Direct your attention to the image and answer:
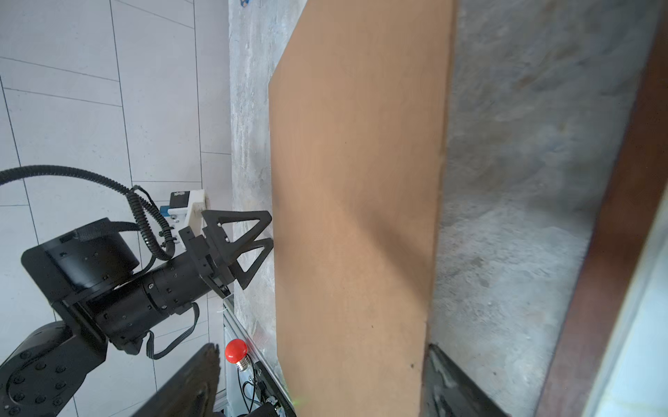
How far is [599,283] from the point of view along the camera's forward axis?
0.114m

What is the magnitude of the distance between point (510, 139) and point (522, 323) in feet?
0.333

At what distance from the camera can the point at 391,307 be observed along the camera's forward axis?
0.425 feet

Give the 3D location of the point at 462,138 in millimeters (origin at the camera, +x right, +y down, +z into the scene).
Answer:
(92, -53, 153)

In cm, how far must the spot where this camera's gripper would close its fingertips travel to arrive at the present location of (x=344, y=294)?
7.8

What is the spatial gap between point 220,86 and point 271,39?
0.247 m

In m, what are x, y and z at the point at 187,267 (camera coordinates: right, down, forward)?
(-0.160, 0.047, 0.277)

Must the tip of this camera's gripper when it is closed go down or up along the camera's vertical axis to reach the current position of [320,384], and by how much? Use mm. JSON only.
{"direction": "down", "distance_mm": 89}

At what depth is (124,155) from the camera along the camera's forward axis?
1.456 feet

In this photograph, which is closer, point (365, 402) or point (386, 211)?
point (386, 211)

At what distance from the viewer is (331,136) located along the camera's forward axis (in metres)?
0.173

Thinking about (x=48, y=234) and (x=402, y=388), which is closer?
(x=402, y=388)

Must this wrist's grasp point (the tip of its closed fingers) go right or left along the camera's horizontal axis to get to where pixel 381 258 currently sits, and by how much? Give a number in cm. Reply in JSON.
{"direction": "right", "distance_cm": 3.5}

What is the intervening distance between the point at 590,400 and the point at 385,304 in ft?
0.369

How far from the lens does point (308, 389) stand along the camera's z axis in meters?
0.248

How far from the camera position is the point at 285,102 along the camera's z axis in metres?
0.265

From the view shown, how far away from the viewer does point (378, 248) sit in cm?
13.6

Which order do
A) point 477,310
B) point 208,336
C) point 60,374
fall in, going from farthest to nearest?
point 208,336
point 60,374
point 477,310

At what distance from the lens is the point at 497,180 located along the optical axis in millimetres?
142

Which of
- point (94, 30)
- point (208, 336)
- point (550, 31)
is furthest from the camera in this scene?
point (208, 336)

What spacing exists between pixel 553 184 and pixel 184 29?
0.611m

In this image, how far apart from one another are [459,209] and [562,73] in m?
0.079

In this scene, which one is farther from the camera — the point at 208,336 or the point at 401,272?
the point at 208,336

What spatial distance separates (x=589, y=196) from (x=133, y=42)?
2.059ft

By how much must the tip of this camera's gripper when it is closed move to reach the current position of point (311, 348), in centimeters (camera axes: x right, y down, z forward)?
(-1.1, 6.7, 14.2)

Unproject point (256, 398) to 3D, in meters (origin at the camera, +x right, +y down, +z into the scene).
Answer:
(-0.127, 0.314, 0.453)

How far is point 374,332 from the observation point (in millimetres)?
143
